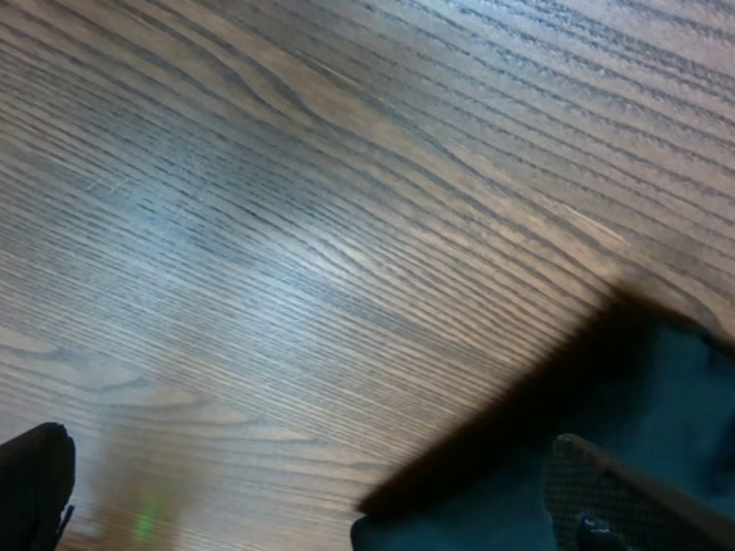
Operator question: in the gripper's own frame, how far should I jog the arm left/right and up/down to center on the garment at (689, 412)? right 0.165 metres; down 0.075 metres
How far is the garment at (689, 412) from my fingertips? 0.206 metres
